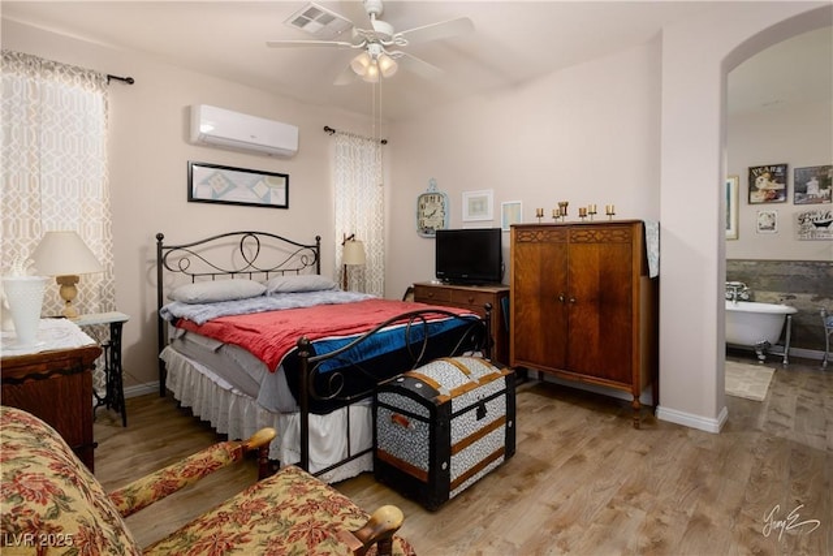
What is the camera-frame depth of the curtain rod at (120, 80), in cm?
335.4
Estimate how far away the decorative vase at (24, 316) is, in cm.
147.9
